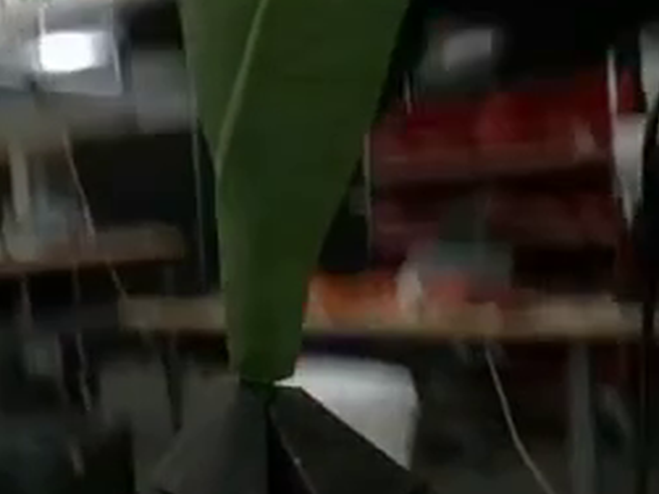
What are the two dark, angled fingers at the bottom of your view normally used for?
Gripping and holding objects.
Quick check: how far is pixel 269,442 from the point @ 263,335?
0.015 meters
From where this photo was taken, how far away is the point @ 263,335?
0.098 meters
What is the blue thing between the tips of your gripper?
It's green, not blue.
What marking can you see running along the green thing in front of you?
A paler green line runs lengthwise along it, like a crease or a leaf's midrib.
